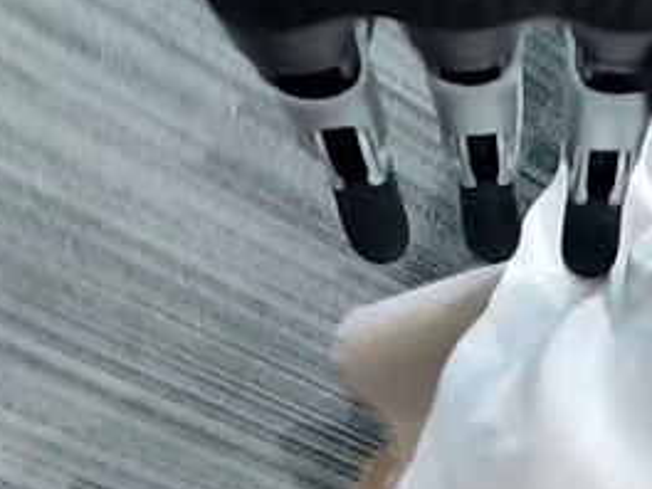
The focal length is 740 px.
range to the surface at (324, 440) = 622 mm.
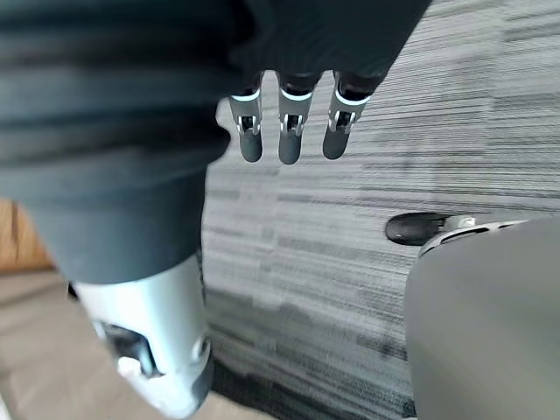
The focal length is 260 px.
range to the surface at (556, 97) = 466 mm.
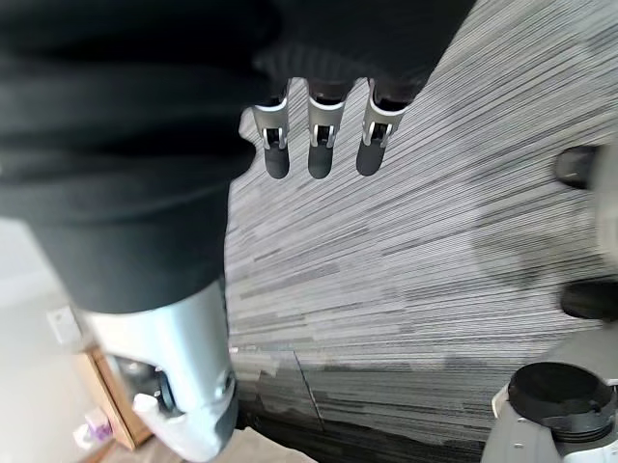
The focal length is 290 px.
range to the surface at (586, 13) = 414 mm.
